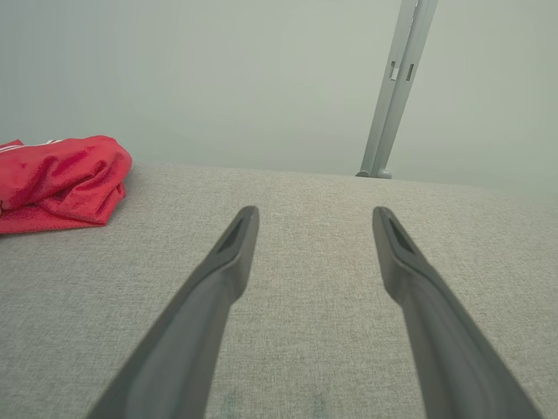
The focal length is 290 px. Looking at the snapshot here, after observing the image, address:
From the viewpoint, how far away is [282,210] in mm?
303

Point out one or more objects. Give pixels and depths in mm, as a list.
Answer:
- grey metal post (393, 87): 569 mm

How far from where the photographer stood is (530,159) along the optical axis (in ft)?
2.171

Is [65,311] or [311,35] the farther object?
[311,35]

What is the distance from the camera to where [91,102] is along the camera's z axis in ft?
1.895

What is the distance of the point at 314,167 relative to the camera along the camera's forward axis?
2.174 feet

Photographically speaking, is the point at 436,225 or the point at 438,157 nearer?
the point at 436,225

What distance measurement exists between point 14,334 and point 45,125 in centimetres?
58.3

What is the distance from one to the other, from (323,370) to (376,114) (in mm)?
554

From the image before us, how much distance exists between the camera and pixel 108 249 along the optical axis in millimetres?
238

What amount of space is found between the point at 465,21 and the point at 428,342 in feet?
2.218

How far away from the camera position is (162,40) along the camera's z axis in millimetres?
516

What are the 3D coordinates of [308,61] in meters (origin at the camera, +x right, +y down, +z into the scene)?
(0.057, -0.288, 0.538)

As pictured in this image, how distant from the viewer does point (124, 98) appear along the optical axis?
574 millimetres

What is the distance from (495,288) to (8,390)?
1.170 ft

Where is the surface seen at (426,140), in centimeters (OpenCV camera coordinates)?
(34.8, -16.3, 63.4)

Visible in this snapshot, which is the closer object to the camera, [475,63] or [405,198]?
[405,198]

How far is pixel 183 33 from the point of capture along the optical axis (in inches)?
20.11
